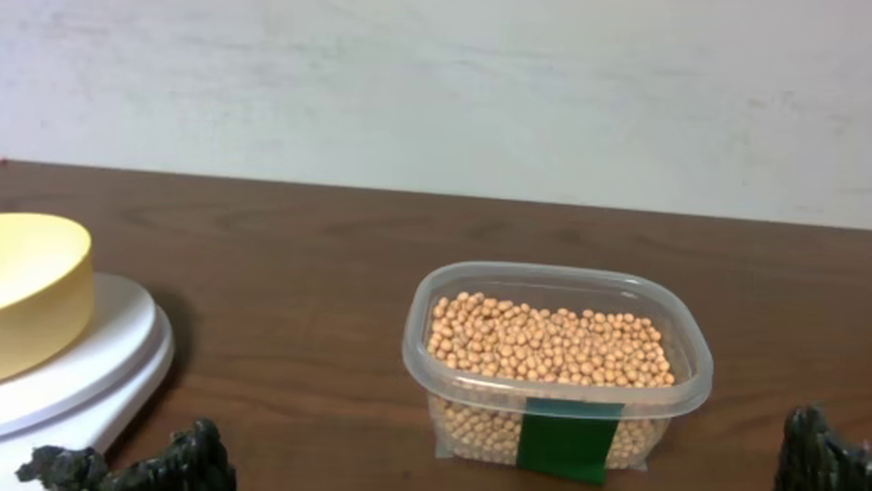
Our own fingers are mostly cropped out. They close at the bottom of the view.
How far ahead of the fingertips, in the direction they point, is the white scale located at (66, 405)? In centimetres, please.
14.3 cm
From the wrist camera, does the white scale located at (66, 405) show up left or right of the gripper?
Left
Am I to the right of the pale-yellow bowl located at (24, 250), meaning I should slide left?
Yes
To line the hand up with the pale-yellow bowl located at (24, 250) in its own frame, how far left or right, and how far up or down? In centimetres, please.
Left: 27.6 cm, down: 4.3 cm
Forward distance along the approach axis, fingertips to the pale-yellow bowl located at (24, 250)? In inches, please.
8.8 in
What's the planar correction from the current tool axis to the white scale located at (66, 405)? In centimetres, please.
Left: 21.0 cm, down: 9.3 cm
